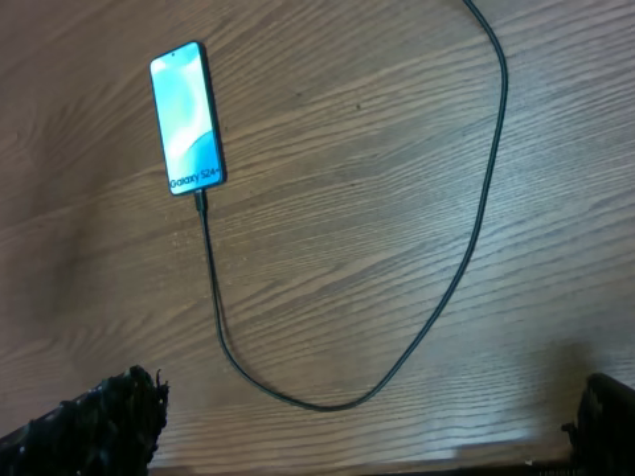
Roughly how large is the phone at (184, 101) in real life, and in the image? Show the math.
True size: about 15.7 cm
Opposite edges: (175, 49), (199, 188)
Size in pixels = sqrt((199 - 175)^2 + (188 - 49)^2) = 141 px
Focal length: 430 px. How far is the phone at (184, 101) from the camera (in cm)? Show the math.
Depth = focal length * true size / size in pixels = 430 * 15.7 / 141 = 47.9 cm
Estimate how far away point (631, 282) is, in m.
0.330
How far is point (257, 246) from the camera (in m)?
0.450
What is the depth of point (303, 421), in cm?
43.7
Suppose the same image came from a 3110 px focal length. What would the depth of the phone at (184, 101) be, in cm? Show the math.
Depth = focal length * true size / size in pixels = 3110 * 15.7 / 141 = 346.3 cm
